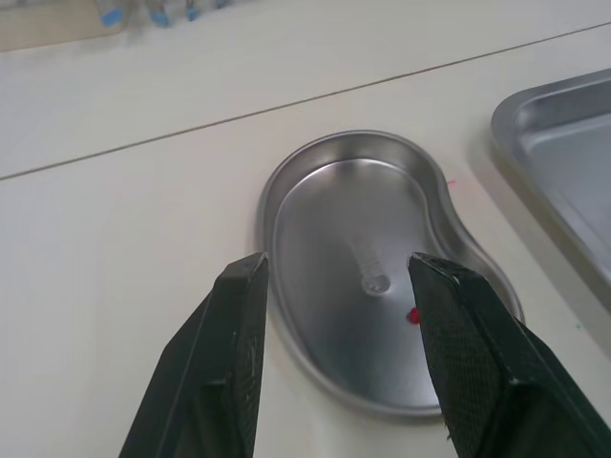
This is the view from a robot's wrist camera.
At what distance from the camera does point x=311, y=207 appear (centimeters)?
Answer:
roughly 23.5 centimeters
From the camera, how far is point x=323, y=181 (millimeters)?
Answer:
roughly 245 millimeters
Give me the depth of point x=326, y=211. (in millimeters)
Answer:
roughly 233 millimeters
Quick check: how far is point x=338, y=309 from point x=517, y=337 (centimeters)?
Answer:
roughly 13.8 centimeters
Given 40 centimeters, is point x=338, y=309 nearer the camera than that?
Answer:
yes
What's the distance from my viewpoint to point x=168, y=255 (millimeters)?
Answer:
roughly 223 millimeters
